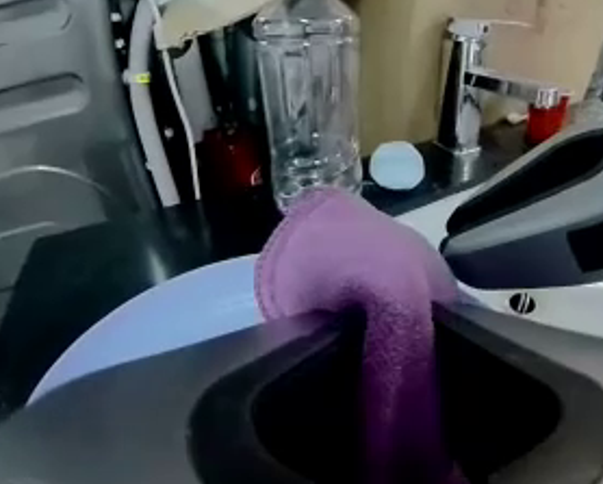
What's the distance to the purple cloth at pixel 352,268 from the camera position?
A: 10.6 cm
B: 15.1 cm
A
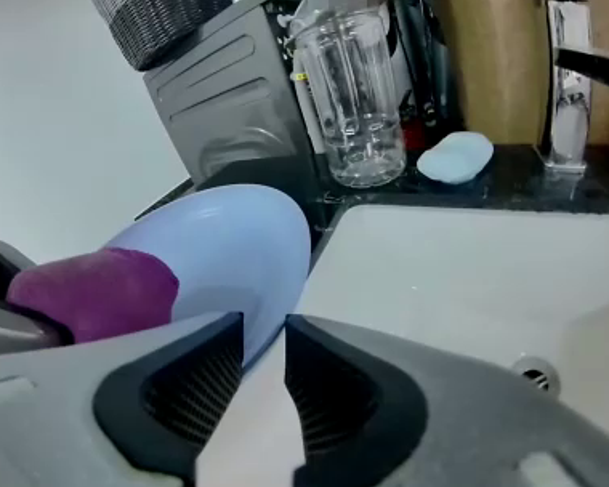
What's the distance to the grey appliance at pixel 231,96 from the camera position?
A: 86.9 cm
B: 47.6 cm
B
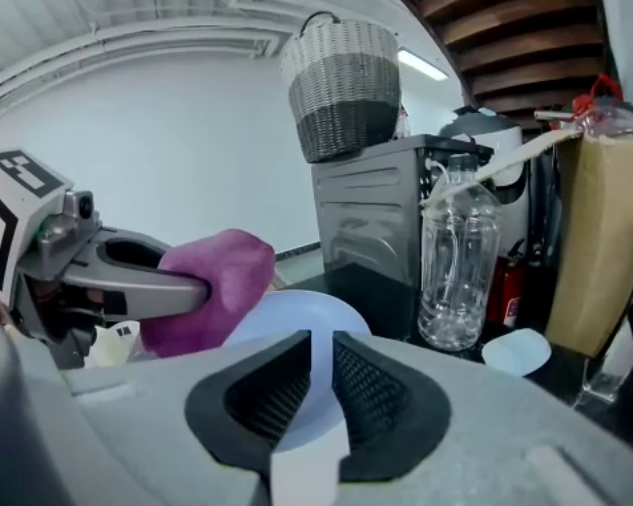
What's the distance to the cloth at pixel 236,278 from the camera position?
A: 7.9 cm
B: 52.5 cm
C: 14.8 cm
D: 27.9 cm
C
